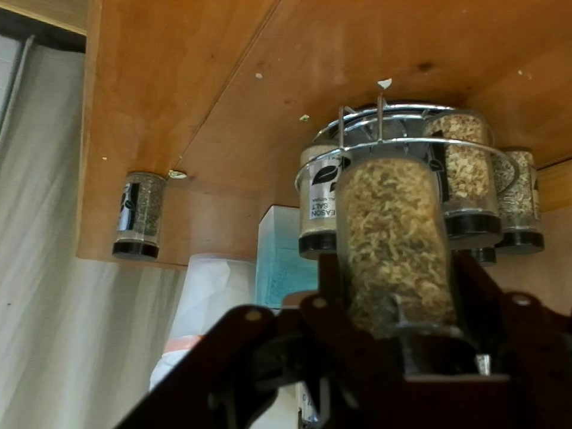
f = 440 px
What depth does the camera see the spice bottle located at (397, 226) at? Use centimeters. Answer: 15.1 cm
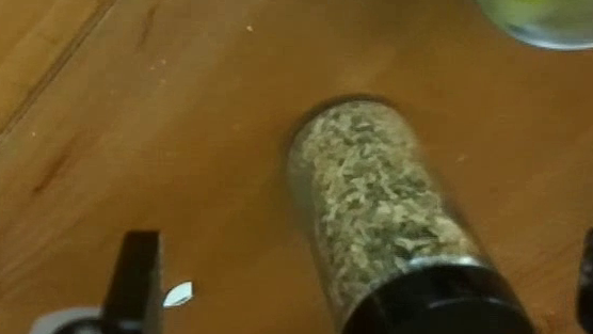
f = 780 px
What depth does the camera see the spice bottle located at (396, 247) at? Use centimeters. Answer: 19.3 cm
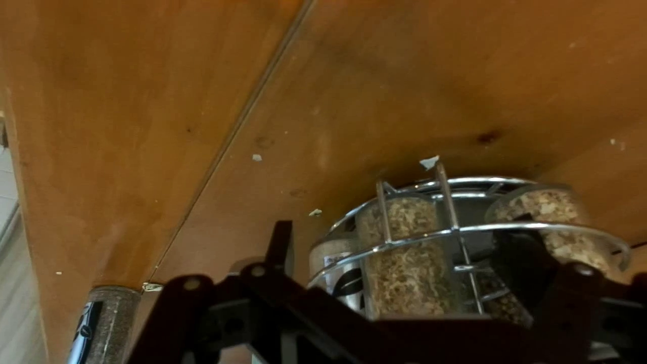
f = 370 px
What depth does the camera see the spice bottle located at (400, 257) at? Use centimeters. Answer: 17.1 cm
